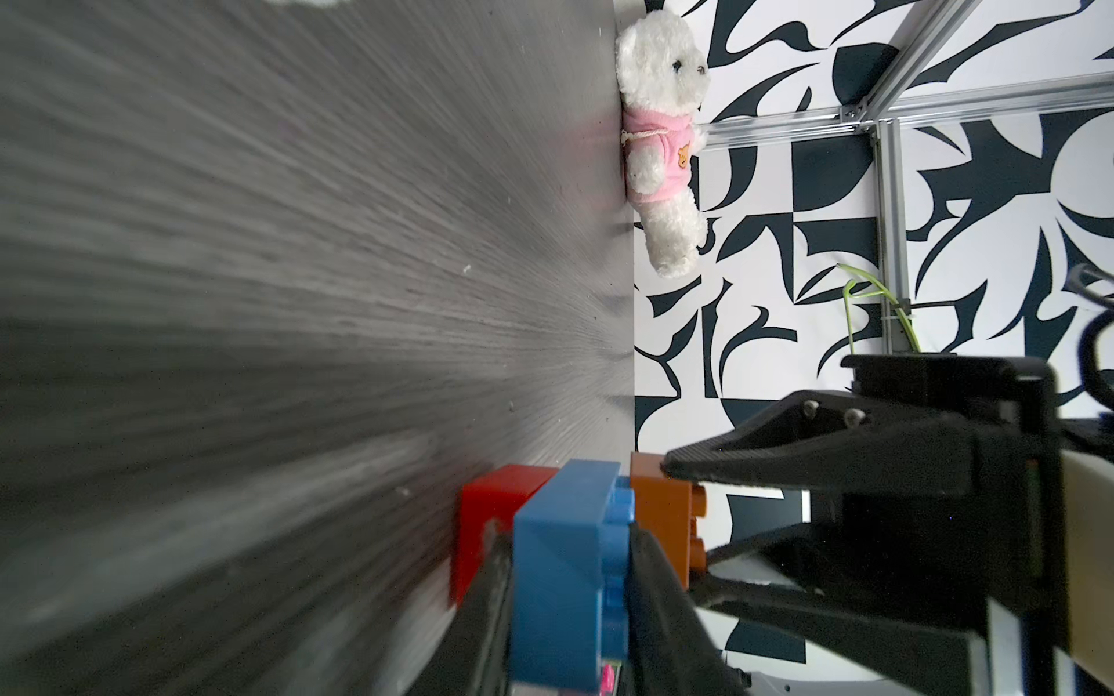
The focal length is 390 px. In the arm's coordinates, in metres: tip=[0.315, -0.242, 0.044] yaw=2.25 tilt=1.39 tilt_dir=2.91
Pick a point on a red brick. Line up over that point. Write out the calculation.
Red brick: pixel (489, 512)
Where the gripper would land: (455, 546)
Gap right in the image ≈ 0.001 m
Gap up in the image ≈ 0.007 m
Image right, in the arm's axes = (cos(yaw), sin(yaw)) = (cos(2.25), sin(2.25)) = (-0.628, 0.778)
Image up, in the arm's axes = (-sin(yaw), cos(yaw)) = (-0.778, -0.628)
Move = gap right × image right + gap up × image up = 0.001 × (-0.628, 0.778) + 0.007 × (-0.778, -0.628) = (-0.006, -0.004) m
Goal = tip + move = (0.315, -0.242) + (-0.006, -0.004) = (0.309, -0.246) m
Distance to move = √((-0.006)² + (-0.004)²) = 0.007 m
Already lined up (within 0.02 m)? 0.007 < 0.02, so yes
